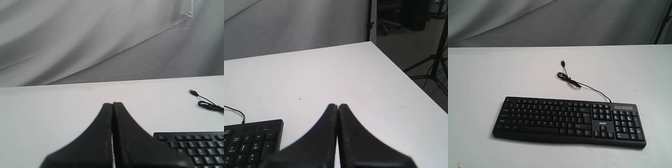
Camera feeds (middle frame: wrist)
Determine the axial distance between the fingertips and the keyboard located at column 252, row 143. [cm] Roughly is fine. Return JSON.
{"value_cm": 14}
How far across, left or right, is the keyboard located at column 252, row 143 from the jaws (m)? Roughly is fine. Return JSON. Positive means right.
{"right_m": -0.14}
